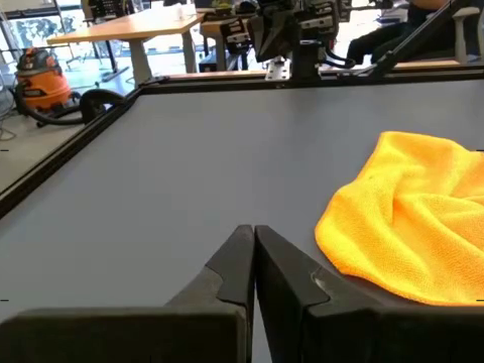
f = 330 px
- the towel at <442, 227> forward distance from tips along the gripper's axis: 14.1 cm
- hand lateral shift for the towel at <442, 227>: right by 16.9 cm
